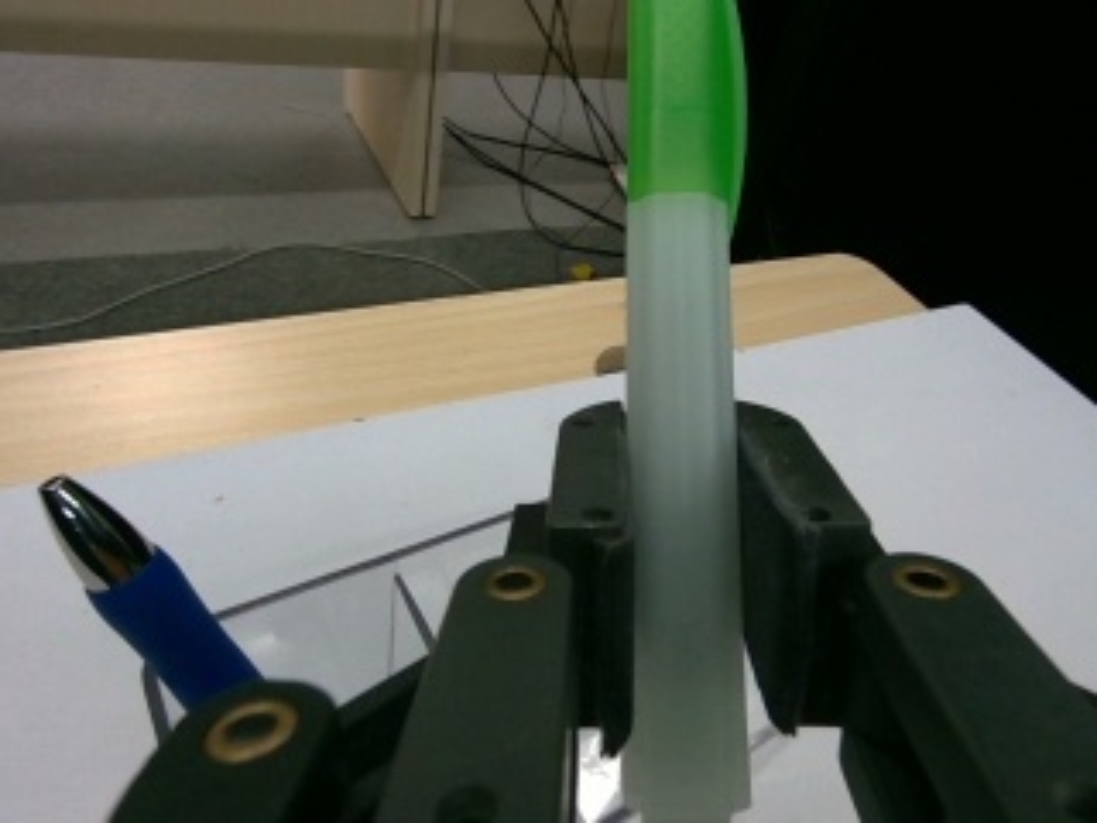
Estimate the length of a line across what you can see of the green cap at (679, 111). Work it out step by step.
Actual size ≈ 1.5 cm
Edges: (632, 111), (742, 111)
Size in pixels = 742 − 632 = 110 px
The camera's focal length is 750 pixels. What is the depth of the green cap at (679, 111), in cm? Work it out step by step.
Depth = focal length × actual size ÷ size in pixels = 750 × 1.5 ÷ 110 = 10.2 cm
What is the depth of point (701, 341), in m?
0.09
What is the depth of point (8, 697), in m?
0.20
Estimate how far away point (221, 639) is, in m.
0.12
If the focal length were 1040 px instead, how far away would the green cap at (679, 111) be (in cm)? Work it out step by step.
Depth = focal length × actual size ÷ size in pixels = 1040 × 1.5 ÷ 110 = 14.2 cm
